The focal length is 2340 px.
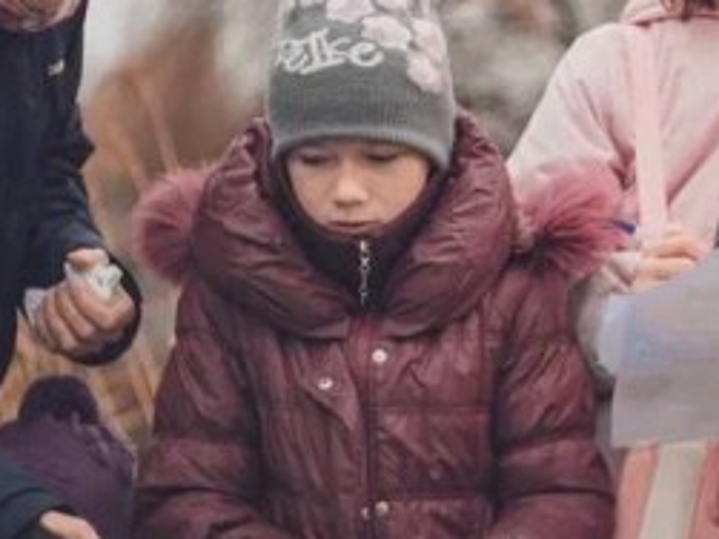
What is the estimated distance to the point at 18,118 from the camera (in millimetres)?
3492

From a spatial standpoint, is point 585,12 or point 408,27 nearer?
point 408,27

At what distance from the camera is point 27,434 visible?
11.8 ft

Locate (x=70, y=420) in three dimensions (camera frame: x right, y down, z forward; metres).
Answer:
(-0.44, 0.23, 3.65)

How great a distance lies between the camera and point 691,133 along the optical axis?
3.44 m

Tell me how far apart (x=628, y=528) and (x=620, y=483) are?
73 millimetres

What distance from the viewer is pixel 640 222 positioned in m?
3.41

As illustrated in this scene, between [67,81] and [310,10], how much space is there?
495mm

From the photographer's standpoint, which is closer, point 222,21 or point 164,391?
point 164,391

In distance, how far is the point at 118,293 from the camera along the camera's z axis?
3.50 metres

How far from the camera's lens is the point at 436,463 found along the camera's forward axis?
323 cm

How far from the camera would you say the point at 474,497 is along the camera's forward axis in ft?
10.7

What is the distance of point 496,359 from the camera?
3272mm

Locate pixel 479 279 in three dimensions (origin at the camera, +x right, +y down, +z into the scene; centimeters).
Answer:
(17, 1, 324)

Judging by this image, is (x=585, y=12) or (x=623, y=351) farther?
(x=585, y=12)

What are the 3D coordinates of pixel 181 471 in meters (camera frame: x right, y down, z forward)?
(-0.24, 0.27, 3.22)

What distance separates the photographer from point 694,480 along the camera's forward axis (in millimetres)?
3331

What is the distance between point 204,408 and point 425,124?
496 millimetres

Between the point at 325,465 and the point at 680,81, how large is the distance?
790 mm

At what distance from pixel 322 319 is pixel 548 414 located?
0.34 meters

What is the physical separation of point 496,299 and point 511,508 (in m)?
0.29
